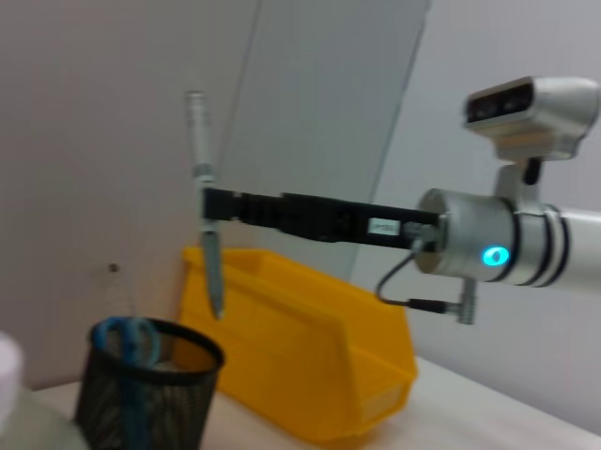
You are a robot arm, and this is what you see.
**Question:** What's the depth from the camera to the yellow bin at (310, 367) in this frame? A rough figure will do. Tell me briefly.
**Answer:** Somewhere near 0.48 m.

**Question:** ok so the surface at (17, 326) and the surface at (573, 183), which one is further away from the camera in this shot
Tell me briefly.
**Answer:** The farther one is the surface at (573, 183).

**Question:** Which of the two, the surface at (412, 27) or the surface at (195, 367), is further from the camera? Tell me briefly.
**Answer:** The surface at (412, 27) sits farther back.

